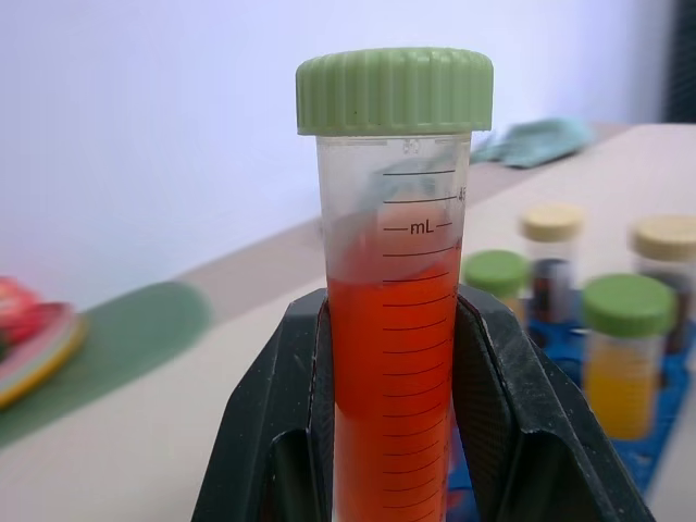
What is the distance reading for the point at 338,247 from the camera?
0.08 m

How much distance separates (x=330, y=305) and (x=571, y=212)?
0.23 m

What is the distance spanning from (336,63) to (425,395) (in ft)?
0.20

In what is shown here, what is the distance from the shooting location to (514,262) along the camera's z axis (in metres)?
0.22

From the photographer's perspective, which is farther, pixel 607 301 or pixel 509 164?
pixel 509 164

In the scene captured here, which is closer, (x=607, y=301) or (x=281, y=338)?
(x=281, y=338)

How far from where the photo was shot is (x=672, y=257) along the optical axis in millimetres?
210

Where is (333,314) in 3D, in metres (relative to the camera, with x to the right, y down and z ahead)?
(-0.003, 0.010, 0.085)

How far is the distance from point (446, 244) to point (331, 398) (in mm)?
35

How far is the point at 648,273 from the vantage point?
22.2 centimetres

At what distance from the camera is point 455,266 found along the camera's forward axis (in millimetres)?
79

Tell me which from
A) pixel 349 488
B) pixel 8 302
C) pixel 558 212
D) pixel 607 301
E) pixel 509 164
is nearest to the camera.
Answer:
pixel 349 488

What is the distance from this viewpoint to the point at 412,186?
69mm

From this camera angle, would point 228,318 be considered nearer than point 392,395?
No

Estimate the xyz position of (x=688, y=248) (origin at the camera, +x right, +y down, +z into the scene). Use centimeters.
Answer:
(16.4, -0.7, 20.4)

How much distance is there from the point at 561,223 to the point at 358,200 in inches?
8.53

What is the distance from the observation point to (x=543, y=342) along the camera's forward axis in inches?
10.62

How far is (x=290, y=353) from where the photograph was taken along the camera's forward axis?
0.07m

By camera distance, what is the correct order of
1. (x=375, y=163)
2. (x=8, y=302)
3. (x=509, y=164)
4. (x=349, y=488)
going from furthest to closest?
1. (x=509, y=164)
2. (x=8, y=302)
3. (x=349, y=488)
4. (x=375, y=163)

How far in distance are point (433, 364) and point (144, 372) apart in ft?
1.36

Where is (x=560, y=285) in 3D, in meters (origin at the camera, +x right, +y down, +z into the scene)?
(0.134, 0.014, 0.270)

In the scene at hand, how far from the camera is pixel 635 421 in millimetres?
195

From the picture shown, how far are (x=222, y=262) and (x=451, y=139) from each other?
0.60 meters
